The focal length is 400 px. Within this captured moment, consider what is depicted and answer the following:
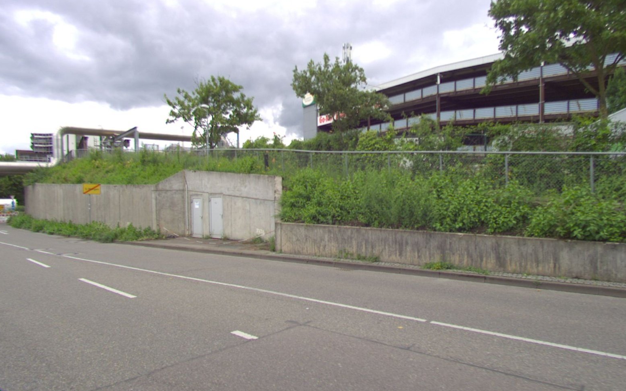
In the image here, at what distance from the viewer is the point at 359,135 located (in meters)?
18.2

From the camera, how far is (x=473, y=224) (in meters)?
9.46

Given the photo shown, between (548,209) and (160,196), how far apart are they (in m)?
17.2

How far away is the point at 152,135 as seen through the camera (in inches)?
1873

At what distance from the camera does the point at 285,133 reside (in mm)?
25478

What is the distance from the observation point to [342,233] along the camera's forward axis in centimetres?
1140

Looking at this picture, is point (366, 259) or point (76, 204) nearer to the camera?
point (366, 259)

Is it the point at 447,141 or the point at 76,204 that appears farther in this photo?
the point at 76,204

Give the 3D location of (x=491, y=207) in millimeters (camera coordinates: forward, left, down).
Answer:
(9430, -4245, 286)

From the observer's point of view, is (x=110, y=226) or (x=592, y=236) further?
(x=110, y=226)

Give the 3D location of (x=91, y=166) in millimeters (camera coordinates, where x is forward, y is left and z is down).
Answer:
(31464, 16771, -2140)

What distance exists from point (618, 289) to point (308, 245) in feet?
25.3

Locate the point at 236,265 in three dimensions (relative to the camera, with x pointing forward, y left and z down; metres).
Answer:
(10.45, 1.97, 1.76)

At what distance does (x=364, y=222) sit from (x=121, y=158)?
1021 inches

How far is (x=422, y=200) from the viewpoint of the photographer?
10373 mm

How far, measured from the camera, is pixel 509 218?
895cm

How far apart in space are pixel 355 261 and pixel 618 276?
557 cm

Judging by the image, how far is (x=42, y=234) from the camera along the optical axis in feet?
82.1

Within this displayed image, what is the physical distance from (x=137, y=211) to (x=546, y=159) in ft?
62.4

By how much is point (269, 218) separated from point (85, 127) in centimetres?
3617

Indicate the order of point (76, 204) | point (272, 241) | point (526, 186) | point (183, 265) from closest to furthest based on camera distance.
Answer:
point (526, 186) < point (183, 265) < point (272, 241) < point (76, 204)

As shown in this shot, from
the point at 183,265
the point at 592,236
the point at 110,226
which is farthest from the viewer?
the point at 110,226

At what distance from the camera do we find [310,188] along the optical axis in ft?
44.1
